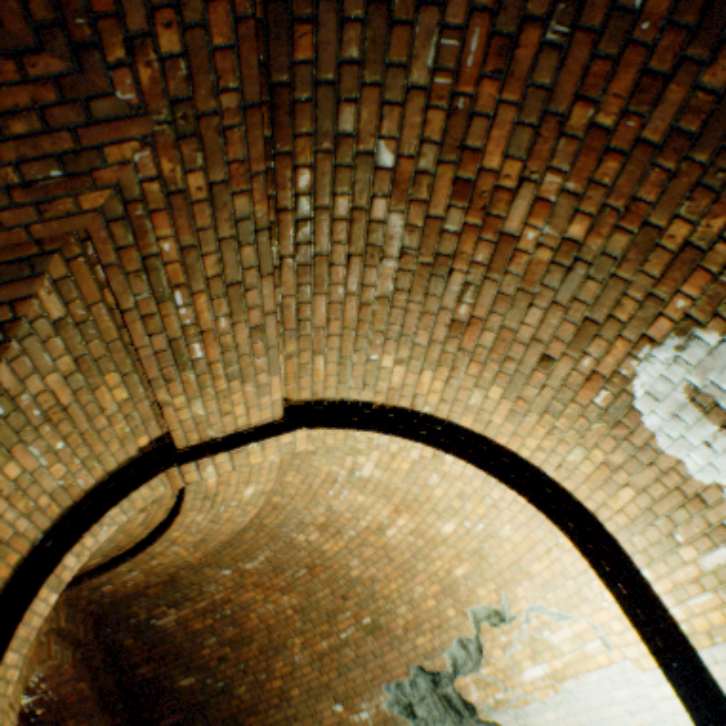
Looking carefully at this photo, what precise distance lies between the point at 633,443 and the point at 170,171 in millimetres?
2837

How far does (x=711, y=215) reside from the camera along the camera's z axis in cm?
257

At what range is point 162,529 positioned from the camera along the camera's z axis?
5.35 metres

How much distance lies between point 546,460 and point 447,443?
705mm

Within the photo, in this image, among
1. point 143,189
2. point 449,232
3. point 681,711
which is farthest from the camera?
point 681,711

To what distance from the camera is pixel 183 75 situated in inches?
90.2

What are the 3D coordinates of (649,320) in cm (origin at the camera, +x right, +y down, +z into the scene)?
(136, -18, 304)

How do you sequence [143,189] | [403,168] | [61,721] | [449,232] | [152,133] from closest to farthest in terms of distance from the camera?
[152,133] → [143,189] → [403,168] → [449,232] → [61,721]

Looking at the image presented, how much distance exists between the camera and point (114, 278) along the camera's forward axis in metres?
2.87

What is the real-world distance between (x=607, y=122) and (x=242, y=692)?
7231mm

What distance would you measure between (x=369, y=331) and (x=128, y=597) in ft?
15.4

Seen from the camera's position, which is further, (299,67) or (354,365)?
(354,365)

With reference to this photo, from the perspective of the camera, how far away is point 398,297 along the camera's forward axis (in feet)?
11.9

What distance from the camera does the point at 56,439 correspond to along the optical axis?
349 cm

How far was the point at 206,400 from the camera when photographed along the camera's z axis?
3930 mm

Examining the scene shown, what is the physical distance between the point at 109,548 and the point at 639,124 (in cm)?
500

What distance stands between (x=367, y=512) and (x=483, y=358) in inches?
106

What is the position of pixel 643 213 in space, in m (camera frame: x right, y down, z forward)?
(1.17, -0.61, 2.73)

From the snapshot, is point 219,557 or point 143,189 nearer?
point 143,189

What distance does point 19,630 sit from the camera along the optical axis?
3.53 m

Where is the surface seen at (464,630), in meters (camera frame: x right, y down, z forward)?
(1.04, 2.76, 6.04)

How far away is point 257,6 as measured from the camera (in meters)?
2.33
